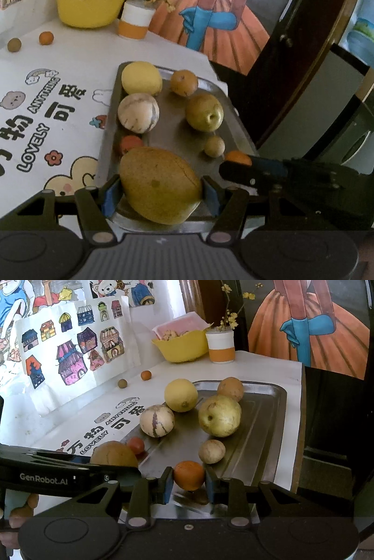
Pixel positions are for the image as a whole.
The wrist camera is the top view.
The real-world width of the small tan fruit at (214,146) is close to 2.5 cm.
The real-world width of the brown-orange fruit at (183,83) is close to 4.6 cm.
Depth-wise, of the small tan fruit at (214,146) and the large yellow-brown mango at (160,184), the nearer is the large yellow-brown mango.
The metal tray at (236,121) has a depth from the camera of 31.1 cm.
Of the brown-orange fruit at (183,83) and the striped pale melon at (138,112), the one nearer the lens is the striped pale melon.
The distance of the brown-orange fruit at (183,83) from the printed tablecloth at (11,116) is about 25.5 cm.
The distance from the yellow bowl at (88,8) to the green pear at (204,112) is 36.4 cm.
